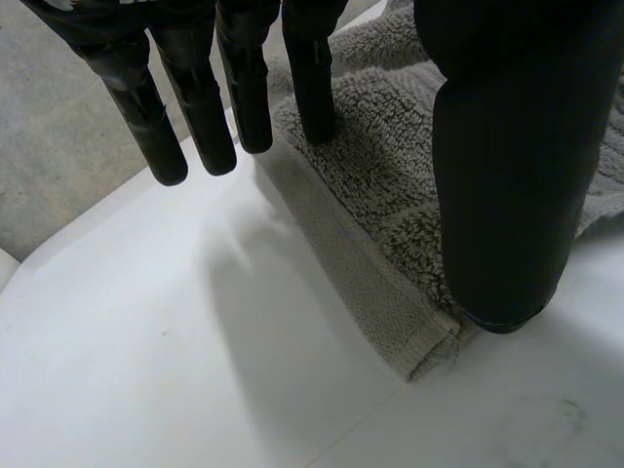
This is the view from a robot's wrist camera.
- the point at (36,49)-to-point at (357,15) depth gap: 13 centimetres
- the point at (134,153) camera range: 55 centimetres
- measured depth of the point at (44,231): 54 centimetres
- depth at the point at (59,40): 47 centimetres
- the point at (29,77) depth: 47 centimetres
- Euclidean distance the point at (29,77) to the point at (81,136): 9 centimetres
